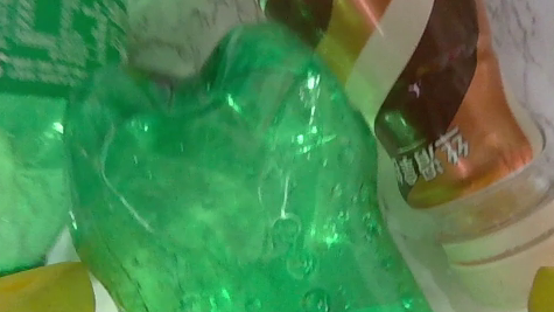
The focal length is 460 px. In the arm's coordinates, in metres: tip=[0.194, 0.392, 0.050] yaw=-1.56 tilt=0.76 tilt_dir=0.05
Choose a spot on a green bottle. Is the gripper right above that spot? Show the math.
Green bottle: at (252, 226)
Spot straight below the gripper: (311, 288)
Error right in the picture ≈ -0.010 m
Error up in the picture ≈ 0.011 m
Picture right, in the arm's axes = (cos(yaw), sin(yaw)) = (cos(-1.56), sin(-1.56)) = (0.011, -1.000)
Picture up, in the arm's axes = (-sin(yaw), cos(yaw)) = (1.000, 0.011)
Move = error right × picture right + error up × picture up = -0.010 × (0.011, -1.000) + 0.011 × (1.000, 0.011) = (0.011, 0.010) m
Target = tip + move = (0.194, 0.392) + (0.011, 0.010) = (0.205, 0.402) m
Distance to move = √(0.011² + 0.010²) = 0.015 m
Lined up (within 0.02 m)? 0.015 < 0.02, so yes
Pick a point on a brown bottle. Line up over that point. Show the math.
Brown bottle: at (379, 26)
Spot straight below the gripper: (311, 288)
Error right in the picture ≈ 0.015 m
Error up in the picture ≈ 0.050 m
Picture right, in the arm's axes = (cos(yaw), sin(yaw)) = (cos(-1.56), sin(-1.56)) = (0.011, -1.000)
Picture up, in the arm's axes = (-sin(yaw), cos(yaw)) = (1.000, 0.011)
Move = error right × picture right + error up × picture up = 0.015 × (0.011, -1.000) + 0.050 × (1.000, 0.011) = (0.050, -0.014) m
Target = tip + move = (0.194, 0.392) + (0.050, -0.014) = (0.244, 0.378) m
Distance to move = √(0.050² + (-0.014)²) = 0.052 m
Lined up to begin with (within 0.02 m)? 0.052 ≥ 0.02, so no
